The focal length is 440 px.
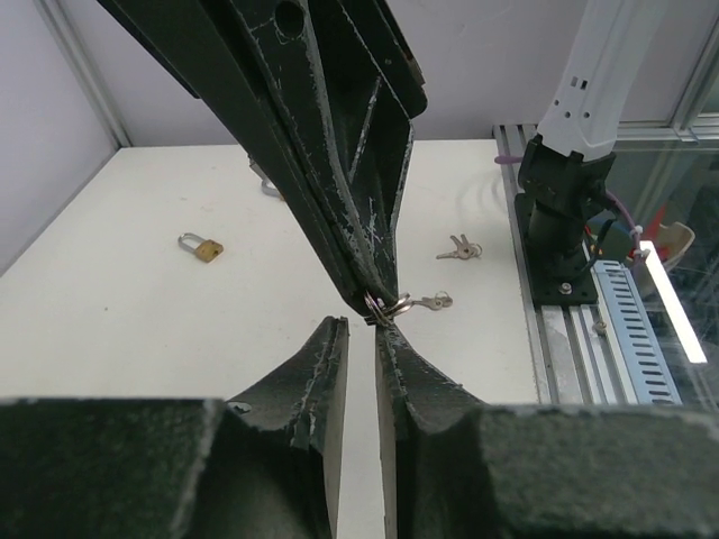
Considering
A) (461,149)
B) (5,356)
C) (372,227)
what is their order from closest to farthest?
(372,227) → (5,356) → (461,149)

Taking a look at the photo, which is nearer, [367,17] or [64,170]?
[367,17]

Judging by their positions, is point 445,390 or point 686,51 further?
point 686,51

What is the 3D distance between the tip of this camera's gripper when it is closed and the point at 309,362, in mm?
49

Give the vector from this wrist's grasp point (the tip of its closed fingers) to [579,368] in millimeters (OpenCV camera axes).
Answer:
(219, 77, 289)

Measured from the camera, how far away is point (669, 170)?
28.65 inches

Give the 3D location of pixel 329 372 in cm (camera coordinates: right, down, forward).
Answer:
(-0.7, 2.1, 9.6)

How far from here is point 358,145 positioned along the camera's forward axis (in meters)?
0.137

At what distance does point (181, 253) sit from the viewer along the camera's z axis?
61.2 cm

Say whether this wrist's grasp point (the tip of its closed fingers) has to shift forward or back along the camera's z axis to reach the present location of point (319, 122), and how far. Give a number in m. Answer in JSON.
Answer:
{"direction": "back", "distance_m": 0.031}

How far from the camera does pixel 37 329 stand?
53.8cm

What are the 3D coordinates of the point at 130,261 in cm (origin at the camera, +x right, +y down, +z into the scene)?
(-31.9, -1.8, 60.9)

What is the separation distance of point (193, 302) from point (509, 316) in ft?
1.231

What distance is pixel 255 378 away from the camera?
46.0 cm

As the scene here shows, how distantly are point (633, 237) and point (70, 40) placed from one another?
0.922 meters

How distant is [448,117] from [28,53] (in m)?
0.685

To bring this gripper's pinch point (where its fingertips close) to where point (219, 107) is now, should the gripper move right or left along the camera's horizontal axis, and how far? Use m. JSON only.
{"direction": "left", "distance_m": 0.040}

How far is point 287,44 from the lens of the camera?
11.6 centimetres

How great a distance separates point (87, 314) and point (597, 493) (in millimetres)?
631

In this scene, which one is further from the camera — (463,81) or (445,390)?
(463,81)

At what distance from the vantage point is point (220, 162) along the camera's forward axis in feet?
2.528

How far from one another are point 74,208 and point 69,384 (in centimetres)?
36.4

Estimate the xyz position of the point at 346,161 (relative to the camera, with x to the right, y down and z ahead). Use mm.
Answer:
(-4, -34, 133)

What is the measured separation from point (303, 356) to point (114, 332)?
0.506m

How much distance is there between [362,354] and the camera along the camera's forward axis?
470 mm

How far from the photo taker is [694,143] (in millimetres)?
689

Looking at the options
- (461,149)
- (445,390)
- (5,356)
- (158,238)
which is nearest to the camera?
(445,390)
